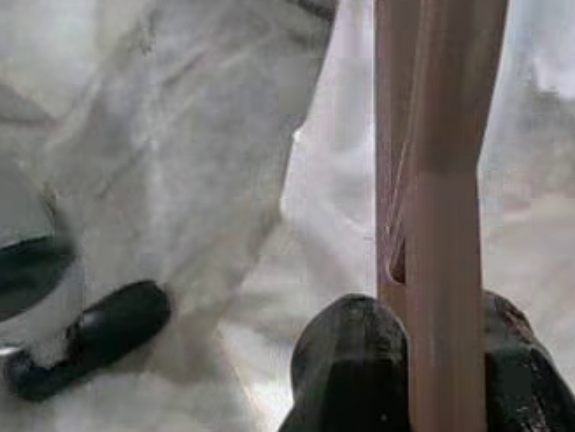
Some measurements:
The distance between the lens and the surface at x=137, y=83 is 90.9 cm.
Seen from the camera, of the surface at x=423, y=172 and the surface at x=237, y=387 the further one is the surface at x=237, y=387.
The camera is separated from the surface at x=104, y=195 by 85.2 cm.
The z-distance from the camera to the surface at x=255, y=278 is 79.5 cm.
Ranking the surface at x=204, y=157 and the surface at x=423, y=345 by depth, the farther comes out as the surface at x=204, y=157.
